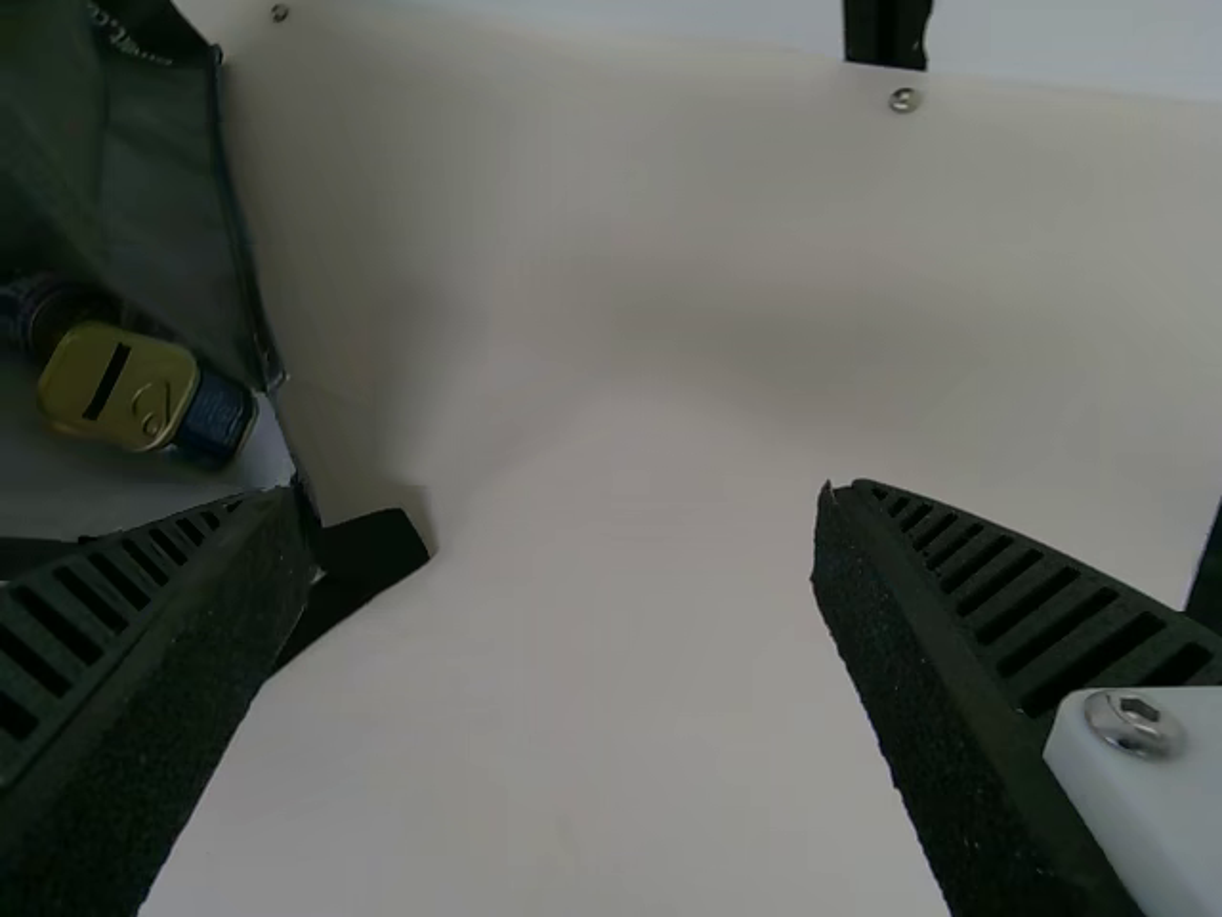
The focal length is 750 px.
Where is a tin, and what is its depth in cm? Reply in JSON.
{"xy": [119, 388], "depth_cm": 37.7}
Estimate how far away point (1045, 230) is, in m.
0.306
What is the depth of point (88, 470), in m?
0.356
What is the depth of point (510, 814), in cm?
29.5
